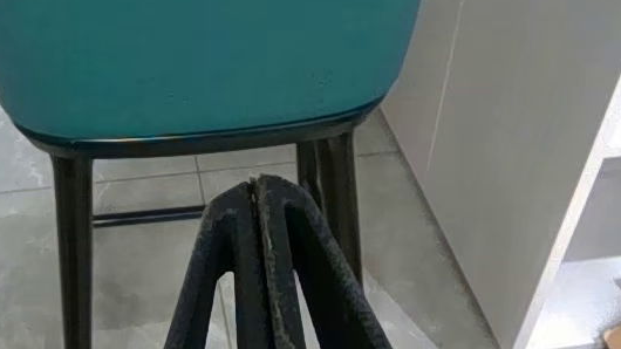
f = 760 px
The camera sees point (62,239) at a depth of 76.4 centimeters.
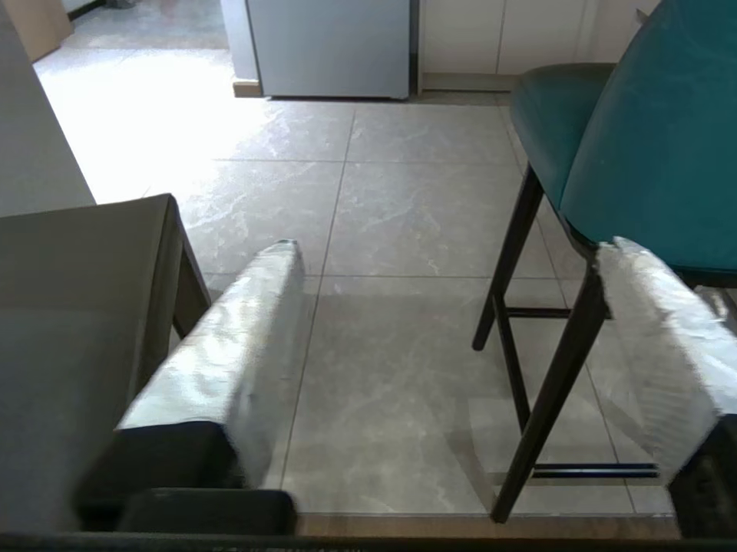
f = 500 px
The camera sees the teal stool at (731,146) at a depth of 33.5 centimeters.
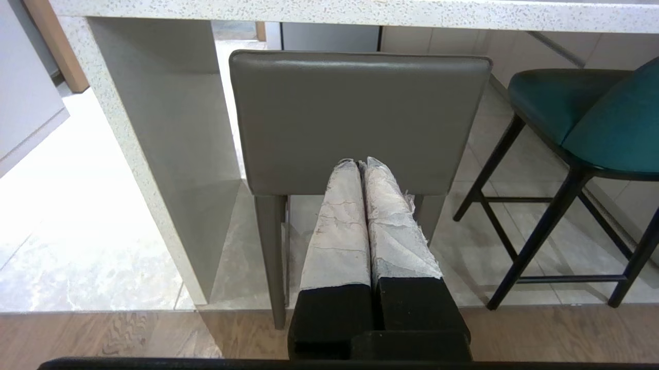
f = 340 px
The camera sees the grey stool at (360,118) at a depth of 51.4 centimeters.
